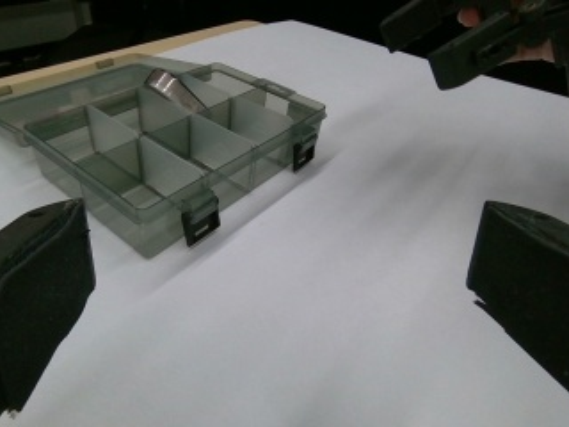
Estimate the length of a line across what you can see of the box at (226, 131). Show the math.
Real span ~ 22.4 cm
Opposite edges: (49, 180), (323, 105)
Span in pixels = sqrt((323 - 49)**2 + (180 - 105)**2) = 284 px
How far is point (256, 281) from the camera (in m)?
0.23
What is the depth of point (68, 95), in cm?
37.9
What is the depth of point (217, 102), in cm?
33.6
